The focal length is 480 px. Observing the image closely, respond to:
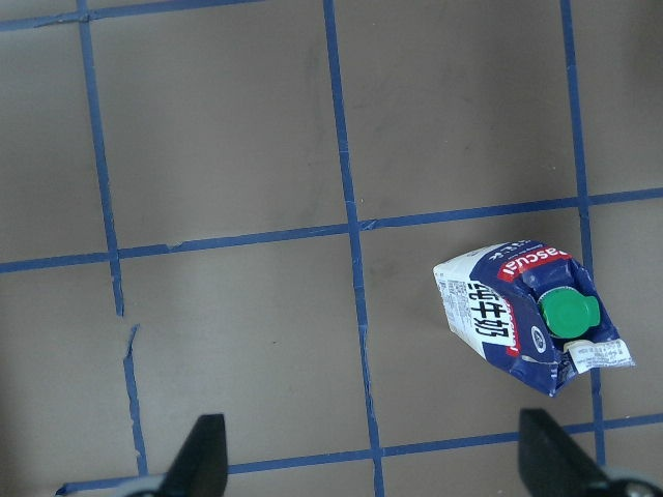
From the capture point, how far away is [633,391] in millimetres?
499

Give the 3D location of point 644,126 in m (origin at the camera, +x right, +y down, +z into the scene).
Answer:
(0.312, -0.123, 0.479)

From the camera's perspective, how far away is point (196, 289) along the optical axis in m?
0.484

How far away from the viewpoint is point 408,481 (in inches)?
19.73

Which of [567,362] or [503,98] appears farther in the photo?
[503,98]

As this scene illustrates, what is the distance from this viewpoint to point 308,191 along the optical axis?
18.88 inches

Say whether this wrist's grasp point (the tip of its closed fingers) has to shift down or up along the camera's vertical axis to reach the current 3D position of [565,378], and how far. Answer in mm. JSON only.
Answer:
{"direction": "down", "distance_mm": 22}

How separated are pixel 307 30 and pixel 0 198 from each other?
0.346 m

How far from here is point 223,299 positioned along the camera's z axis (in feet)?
1.592

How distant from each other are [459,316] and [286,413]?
204 mm

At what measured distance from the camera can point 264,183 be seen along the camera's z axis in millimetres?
479

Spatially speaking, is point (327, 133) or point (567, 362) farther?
point (327, 133)

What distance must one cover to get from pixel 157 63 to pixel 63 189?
0.512ft

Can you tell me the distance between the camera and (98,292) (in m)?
0.483

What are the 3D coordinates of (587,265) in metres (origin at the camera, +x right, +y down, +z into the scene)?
(0.259, 0.016, 0.488)

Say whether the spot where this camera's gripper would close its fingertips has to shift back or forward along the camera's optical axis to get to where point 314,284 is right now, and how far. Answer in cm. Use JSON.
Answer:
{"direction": "forward", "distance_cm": 32.5}

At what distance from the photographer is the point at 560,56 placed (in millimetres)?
474

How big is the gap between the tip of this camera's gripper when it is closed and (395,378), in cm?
34.5

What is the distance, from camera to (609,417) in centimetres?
50.1

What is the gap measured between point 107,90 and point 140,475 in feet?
1.277

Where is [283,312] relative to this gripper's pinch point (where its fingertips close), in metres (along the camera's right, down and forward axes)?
(-0.062, 0.005, 0.327)

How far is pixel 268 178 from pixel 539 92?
0.922 feet

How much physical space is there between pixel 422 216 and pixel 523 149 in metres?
0.121

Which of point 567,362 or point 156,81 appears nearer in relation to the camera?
point 567,362

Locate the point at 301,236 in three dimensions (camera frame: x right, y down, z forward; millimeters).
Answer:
(-31, -13, 483)
